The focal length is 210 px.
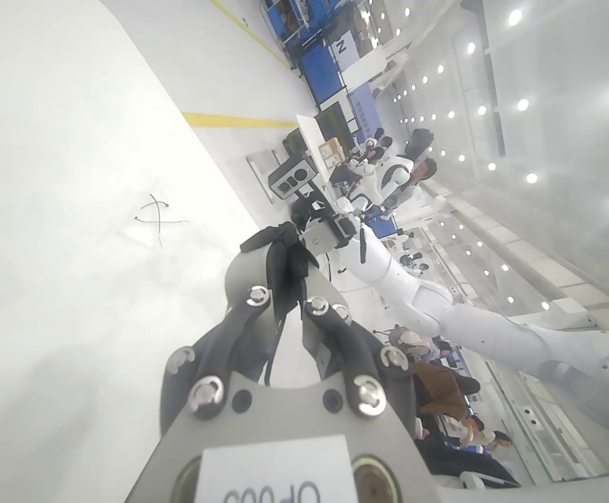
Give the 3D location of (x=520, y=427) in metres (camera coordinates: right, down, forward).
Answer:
(4.402, 3.433, 4.092)

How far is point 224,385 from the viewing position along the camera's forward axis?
0.201ft

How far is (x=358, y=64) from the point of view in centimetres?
473.4

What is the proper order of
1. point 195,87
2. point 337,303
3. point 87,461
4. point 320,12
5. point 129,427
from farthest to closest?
point 320,12, point 195,87, point 129,427, point 87,461, point 337,303

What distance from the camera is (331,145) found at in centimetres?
205.1

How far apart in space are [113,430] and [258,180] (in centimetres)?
203.0

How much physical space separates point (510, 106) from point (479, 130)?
2.422 ft

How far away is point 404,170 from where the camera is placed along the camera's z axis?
1798 millimetres

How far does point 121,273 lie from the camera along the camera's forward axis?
0.277 m

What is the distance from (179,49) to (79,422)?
2.390 meters

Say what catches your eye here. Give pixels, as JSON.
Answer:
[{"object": "thin dark tie", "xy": [275, 340]}]

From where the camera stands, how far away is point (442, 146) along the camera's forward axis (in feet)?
18.576

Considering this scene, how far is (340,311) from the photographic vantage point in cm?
9.1

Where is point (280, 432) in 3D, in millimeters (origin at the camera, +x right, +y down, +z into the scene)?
(-3, 45, 52)

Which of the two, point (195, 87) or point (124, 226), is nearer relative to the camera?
point (124, 226)

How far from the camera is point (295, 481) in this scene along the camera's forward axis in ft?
0.146

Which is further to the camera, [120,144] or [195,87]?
[195,87]

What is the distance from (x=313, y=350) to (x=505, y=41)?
6.246m
